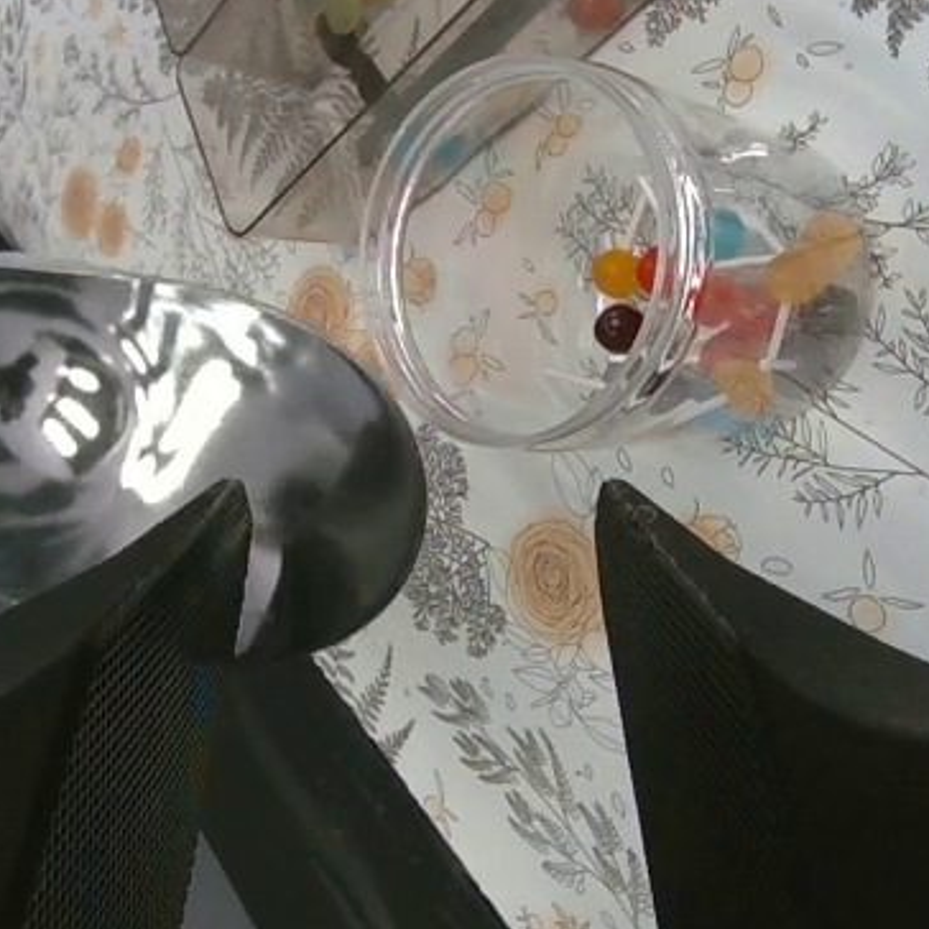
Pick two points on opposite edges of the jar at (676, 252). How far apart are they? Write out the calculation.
Real size ≈ 12.5 cm
Edges: (363, 252), (866, 252)
Size in pixels = 866 - 363 = 503 px
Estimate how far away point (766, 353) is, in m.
0.250
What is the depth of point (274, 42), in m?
0.386
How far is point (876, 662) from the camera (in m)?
0.081
